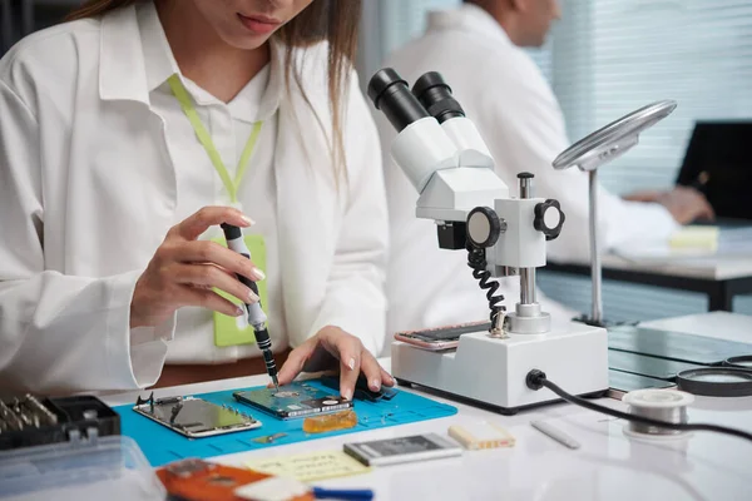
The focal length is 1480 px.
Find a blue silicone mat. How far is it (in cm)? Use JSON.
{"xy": [238, 442], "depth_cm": 138.8}
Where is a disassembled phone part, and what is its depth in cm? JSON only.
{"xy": [194, 416], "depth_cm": 146.2}
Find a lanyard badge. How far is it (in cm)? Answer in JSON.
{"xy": [252, 242], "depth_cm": 179.4}
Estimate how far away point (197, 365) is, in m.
1.80
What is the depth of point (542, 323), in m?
1.50
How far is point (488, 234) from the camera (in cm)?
147.4
